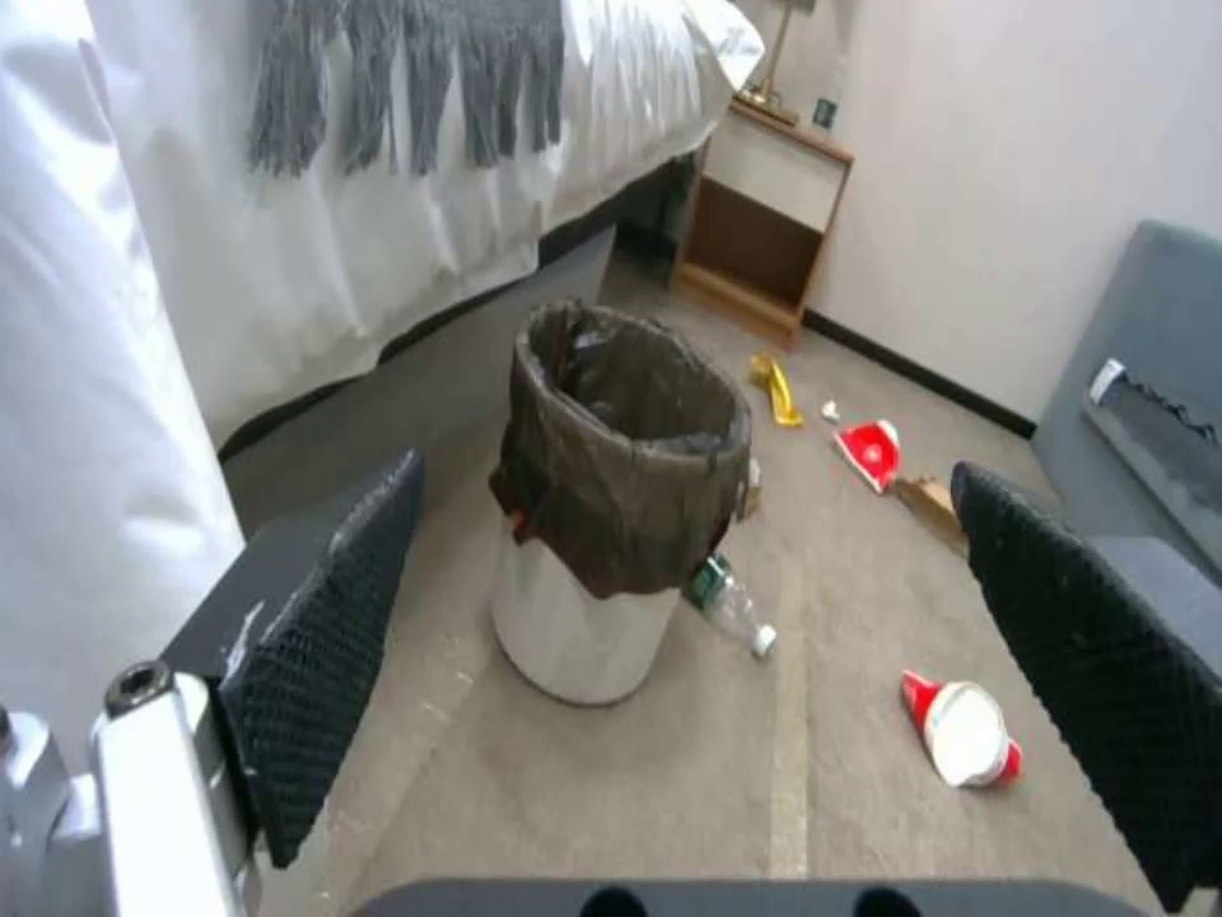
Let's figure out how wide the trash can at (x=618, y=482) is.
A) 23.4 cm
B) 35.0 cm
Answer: A)
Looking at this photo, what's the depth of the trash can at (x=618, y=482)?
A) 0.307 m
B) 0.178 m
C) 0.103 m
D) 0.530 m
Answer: D)
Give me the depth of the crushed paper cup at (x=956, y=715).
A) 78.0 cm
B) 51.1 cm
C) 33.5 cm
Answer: A)
